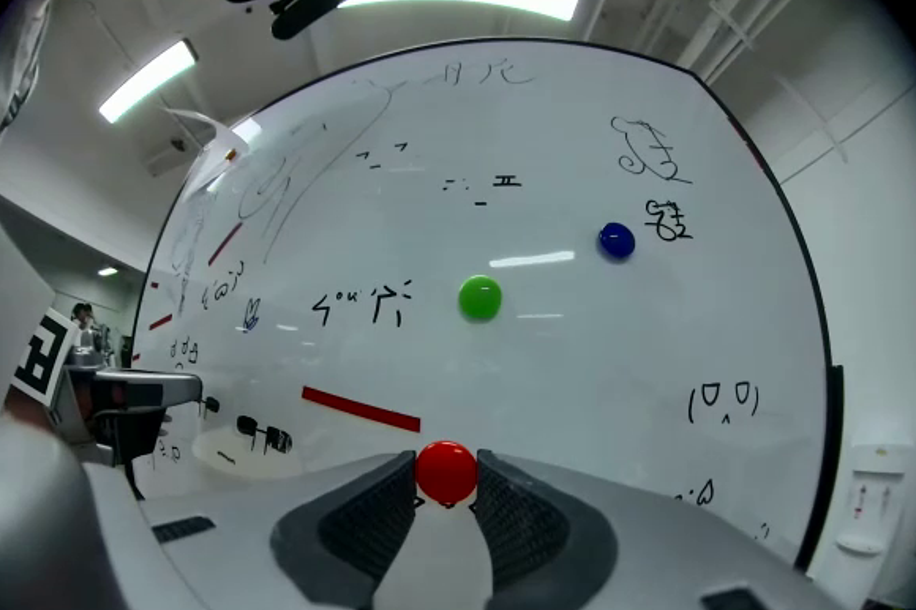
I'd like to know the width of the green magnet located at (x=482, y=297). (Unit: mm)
The green magnet located at (x=482, y=297) is roughly 29 mm across.
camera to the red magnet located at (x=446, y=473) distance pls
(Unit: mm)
The range from the camera to the red magnet located at (x=446, y=473) is 104 mm.
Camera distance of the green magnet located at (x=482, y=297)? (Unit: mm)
The camera sees the green magnet located at (x=482, y=297) at a depth of 159 mm.
